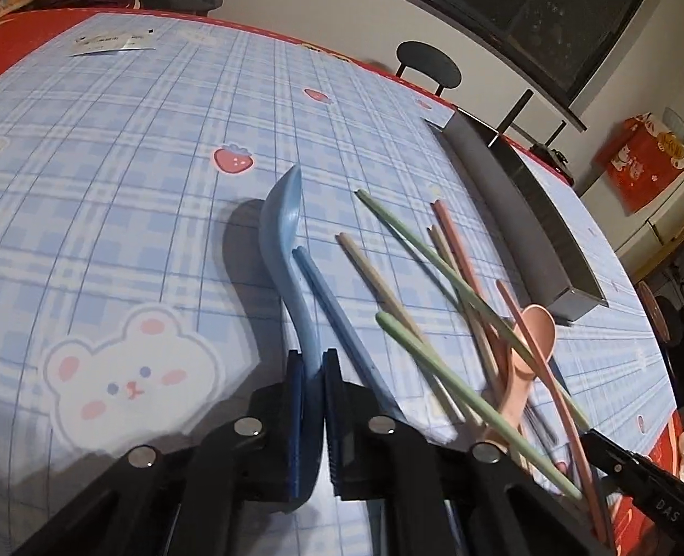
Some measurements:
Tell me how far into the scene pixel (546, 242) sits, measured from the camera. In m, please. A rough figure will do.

0.24 metres

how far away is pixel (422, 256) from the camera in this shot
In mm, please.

211 millimetres

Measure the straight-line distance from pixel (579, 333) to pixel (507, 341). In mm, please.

159 millimetres

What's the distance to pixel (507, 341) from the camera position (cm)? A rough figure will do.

19 centimetres

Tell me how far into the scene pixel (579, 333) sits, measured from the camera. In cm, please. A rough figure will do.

27 centimetres

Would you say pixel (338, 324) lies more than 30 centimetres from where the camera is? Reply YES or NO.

NO

